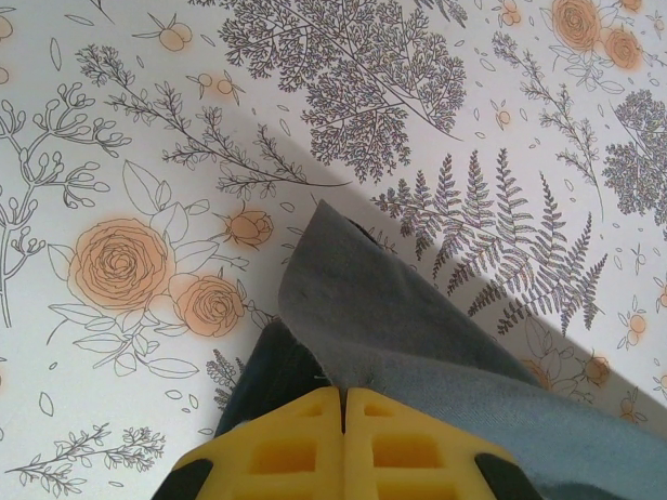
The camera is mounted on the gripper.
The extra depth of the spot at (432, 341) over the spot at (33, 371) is 1.6 inches.
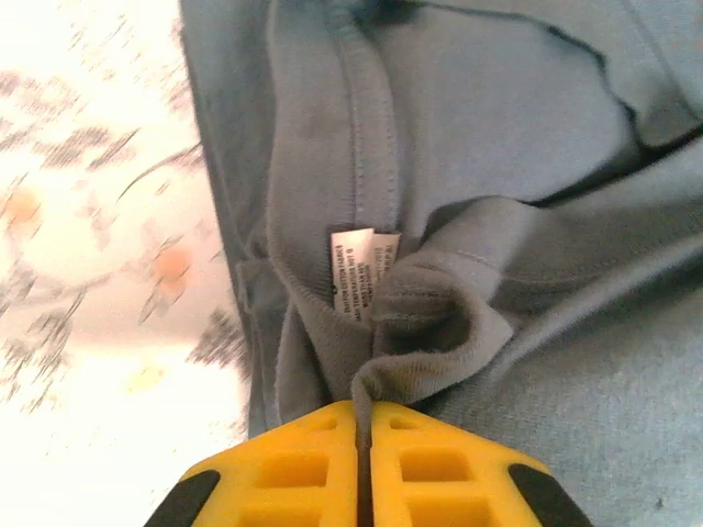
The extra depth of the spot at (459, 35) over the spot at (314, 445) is 3.4 inches.
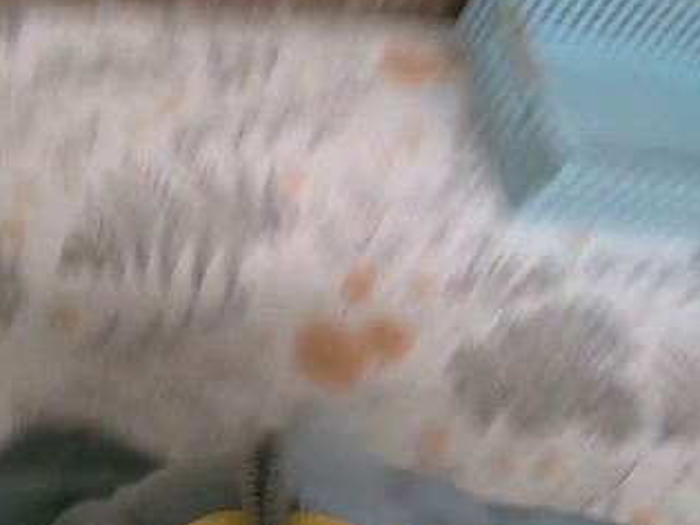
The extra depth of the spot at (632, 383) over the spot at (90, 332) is 5.4 inches.
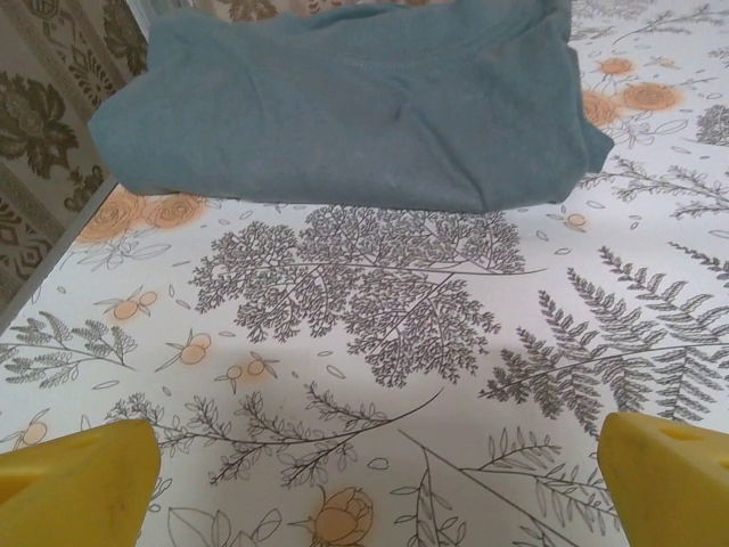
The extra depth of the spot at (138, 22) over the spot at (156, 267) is 6.8 inches.
